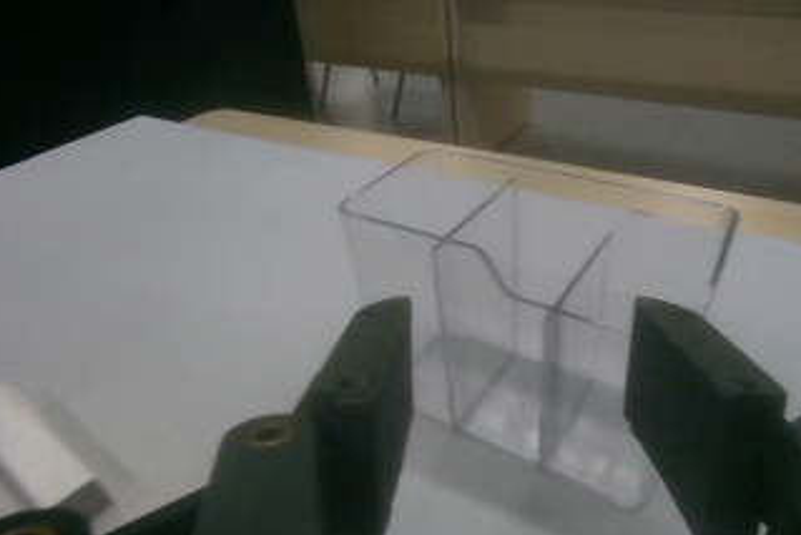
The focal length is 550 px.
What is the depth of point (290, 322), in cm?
30.8
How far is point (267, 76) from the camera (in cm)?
132.2
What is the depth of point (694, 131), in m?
2.179
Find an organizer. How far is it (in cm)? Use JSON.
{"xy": [526, 383], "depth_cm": 19.9}
